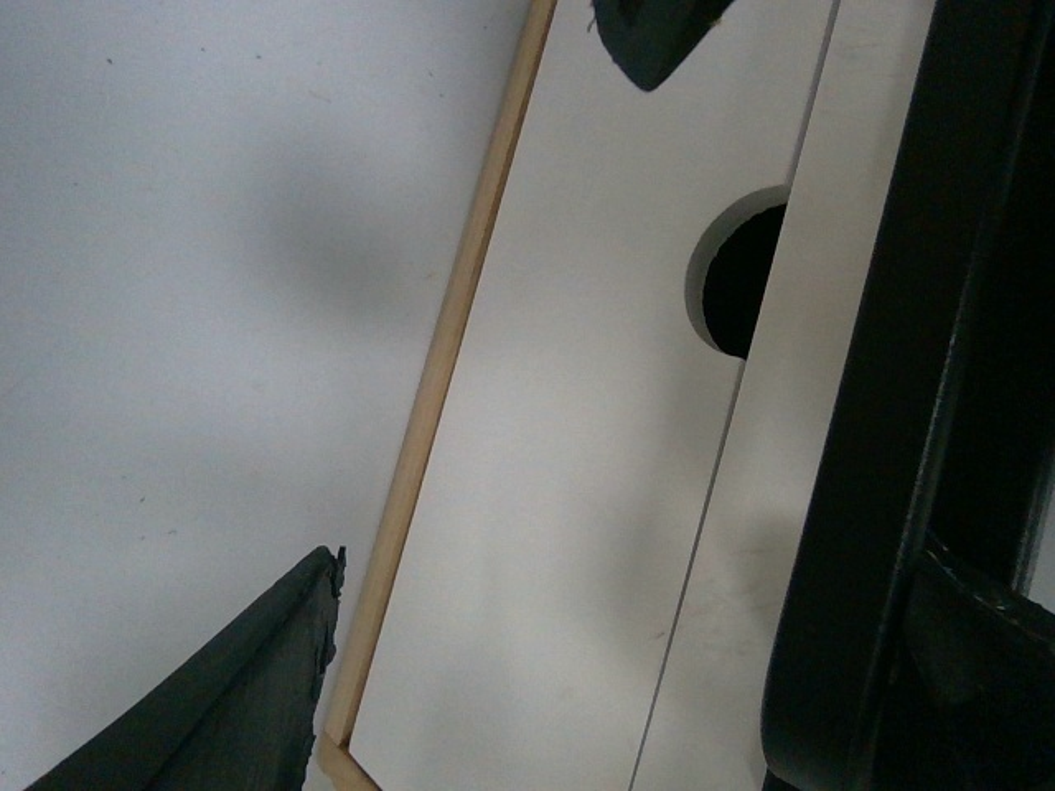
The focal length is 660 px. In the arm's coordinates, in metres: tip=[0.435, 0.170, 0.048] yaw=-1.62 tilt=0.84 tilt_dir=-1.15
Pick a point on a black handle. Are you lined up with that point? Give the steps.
Black handle: pixel (890, 412)
Spot straight below the gripper: (221, 412)
Gap right in the image ≈ 0.020 m
Gap up in the image ≈ 0.024 m
Image right, in the arm's axes = (cos(yaw), sin(yaw)) = (cos(-1.62), sin(-1.62)) = (-0.049, -0.999)
Image up, in the arm's axes = (-sin(yaw), cos(yaw)) = (0.999, -0.049)
Move = gap right × image right + gap up × image up = 0.020 × (-0.049, -0.999) + 0.024 × (0.999, -0.049) = (0.023, -0.021) m
New position = tip + move = (0.435, 0.170) + (0.023, -0.021) = (0.458, 0.149) m
Length of the move = √(0.023² + (-0.021)²) = 0.031 m
Lined up (within 0.02 m)? 0.031 ≥ 0.02, so no
